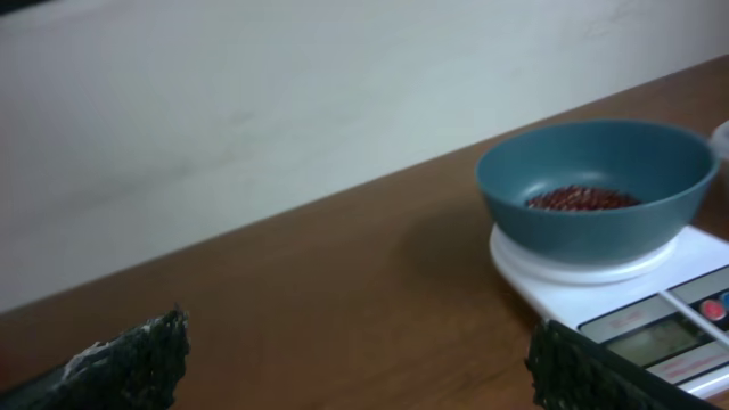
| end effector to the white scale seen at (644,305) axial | 5.2 inches |
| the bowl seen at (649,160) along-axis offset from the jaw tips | 9.4 inches |
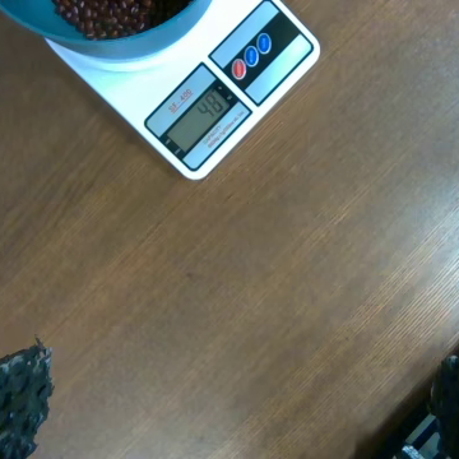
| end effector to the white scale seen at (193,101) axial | 10.5 inches |
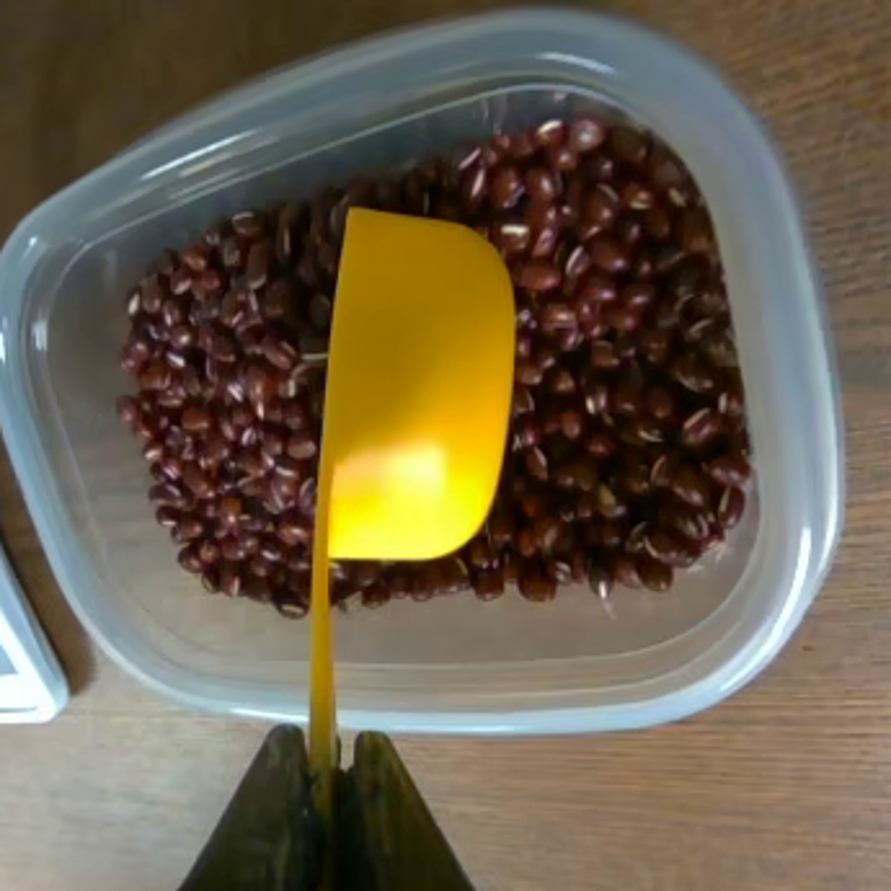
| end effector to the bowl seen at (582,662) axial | 4.2 inches |
